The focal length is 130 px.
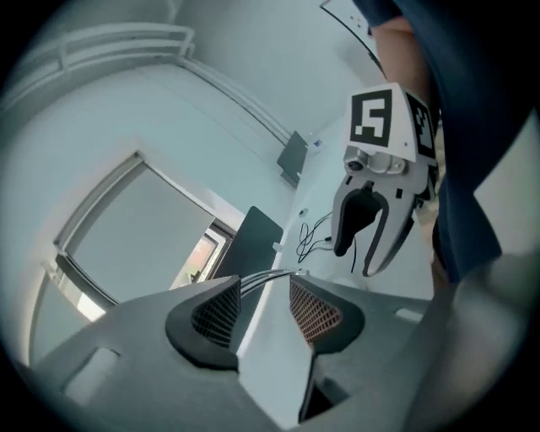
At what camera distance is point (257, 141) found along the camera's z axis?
104.7 cm

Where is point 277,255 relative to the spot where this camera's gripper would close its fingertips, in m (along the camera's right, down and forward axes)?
(0.033, 0.162, 0.557)

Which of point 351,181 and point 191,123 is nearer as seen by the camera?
point 351,181

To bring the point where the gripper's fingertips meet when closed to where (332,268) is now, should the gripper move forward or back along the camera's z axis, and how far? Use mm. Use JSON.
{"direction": "forward", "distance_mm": 280}

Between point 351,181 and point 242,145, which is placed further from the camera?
point 242,145

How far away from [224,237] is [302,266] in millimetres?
581

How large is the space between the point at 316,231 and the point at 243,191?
0.466 metres

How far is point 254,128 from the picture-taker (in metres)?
1.093

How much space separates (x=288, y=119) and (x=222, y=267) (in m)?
1.660

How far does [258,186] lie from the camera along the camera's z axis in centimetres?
84.3

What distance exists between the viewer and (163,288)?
47.7 centimetres

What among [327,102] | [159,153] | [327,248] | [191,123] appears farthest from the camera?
[327,102]

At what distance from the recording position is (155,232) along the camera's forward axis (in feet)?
1.772

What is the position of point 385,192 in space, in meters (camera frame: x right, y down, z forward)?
(0.123, -0.024, 0.107)

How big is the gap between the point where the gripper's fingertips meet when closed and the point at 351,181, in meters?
0.152

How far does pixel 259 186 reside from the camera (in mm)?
850

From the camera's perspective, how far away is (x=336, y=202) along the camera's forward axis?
0.180 metres

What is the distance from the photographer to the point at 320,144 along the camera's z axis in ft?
3.407

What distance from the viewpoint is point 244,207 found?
2.309 feet

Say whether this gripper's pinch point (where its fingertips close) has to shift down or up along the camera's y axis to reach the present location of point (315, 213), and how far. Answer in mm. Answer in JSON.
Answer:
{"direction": "up", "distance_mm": 65}

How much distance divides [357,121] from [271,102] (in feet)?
5.432

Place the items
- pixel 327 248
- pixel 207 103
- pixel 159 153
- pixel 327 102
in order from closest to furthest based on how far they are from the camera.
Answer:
pixel 327 248, pixel 159 153, pixel 207 103, pixel 327 102

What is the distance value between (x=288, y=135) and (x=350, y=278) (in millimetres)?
1442

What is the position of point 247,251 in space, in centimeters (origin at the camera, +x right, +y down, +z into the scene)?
(-9.7, 15.9, 55.0)

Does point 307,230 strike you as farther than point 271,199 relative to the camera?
No

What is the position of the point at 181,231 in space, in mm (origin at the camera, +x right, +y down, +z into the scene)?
(-494, 92, 633)

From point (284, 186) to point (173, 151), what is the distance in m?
0.816
